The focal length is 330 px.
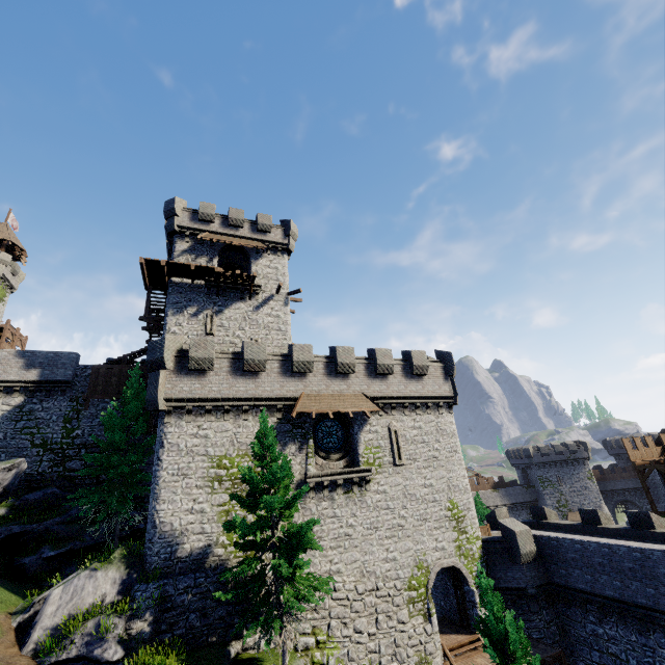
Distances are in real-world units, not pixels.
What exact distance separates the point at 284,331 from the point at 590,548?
2433cm

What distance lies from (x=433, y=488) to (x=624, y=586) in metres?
10.1

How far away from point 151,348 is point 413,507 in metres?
18.3

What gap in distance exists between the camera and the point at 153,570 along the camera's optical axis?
49.6ft

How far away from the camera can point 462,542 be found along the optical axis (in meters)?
21.1

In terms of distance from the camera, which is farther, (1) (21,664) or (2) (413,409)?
(2) (413,409)

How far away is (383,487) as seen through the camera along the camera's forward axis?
20.6 metres

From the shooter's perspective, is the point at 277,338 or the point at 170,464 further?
the point at 277,338

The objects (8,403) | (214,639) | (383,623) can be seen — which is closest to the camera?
(214,639)

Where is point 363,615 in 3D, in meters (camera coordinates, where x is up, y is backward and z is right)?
(-14.49, -17.02, 1.57)

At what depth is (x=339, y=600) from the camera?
16891mm

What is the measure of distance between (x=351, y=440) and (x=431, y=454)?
5.86 metres

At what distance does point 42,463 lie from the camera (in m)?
25.2

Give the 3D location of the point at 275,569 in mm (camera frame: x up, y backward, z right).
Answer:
(-9099, -12742, -2170)

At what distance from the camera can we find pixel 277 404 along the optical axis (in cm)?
1994

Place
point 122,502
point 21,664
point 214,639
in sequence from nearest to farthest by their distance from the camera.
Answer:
point 21,664, point 214,639, point 122,502

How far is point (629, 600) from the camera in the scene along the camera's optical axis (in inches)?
668

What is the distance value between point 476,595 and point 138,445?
77.8 ft

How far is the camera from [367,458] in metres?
21.0

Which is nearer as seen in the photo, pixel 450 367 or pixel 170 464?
pixel 170 464

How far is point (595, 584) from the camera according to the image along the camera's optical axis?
18406mm

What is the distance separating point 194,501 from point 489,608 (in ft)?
44.9

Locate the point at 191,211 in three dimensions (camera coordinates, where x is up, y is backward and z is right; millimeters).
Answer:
(10609, -29141, -12339)
